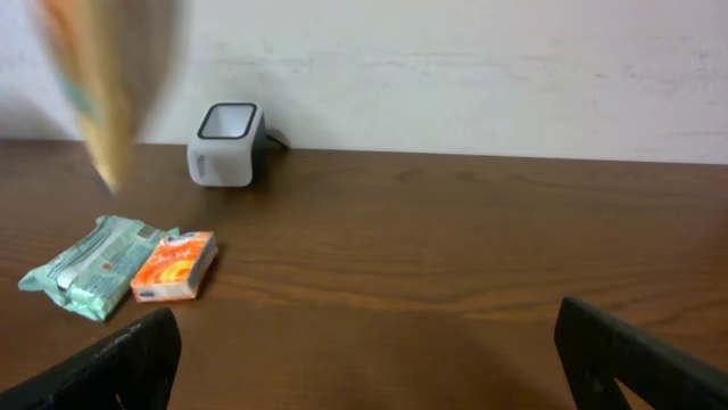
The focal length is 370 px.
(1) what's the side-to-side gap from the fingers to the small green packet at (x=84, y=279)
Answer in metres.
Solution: 0.235 m to the left.
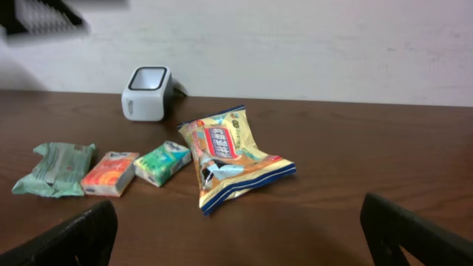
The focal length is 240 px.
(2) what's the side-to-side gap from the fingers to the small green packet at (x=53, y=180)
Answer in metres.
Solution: 0.235 m to the left.
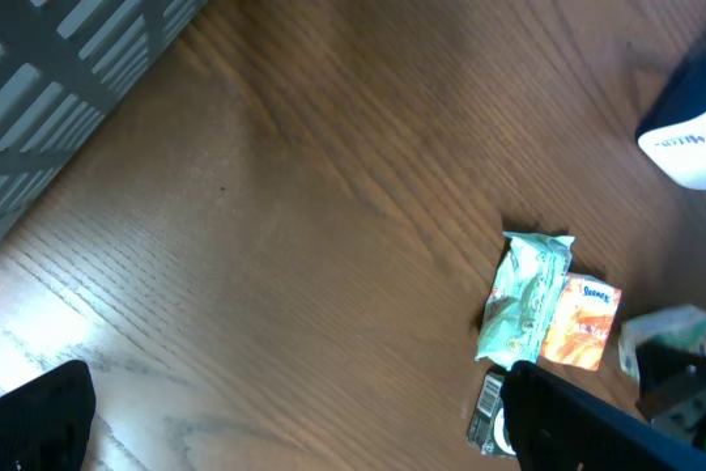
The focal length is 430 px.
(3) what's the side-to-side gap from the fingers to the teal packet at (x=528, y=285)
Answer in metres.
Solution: 0.184 m to the right.
